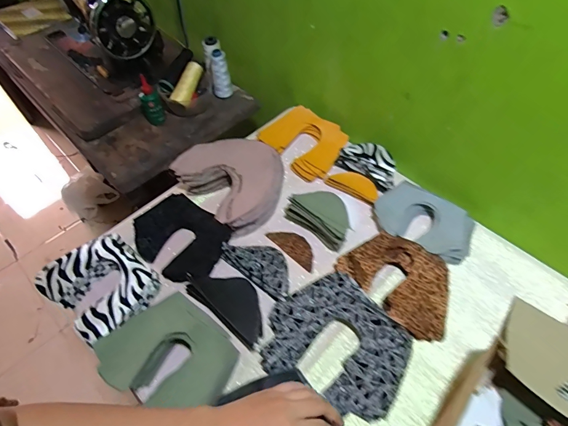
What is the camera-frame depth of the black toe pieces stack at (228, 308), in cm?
57.3
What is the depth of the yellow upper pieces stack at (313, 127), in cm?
78.7
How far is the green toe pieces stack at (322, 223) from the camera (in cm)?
65.7
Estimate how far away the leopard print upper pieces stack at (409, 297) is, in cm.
60.1
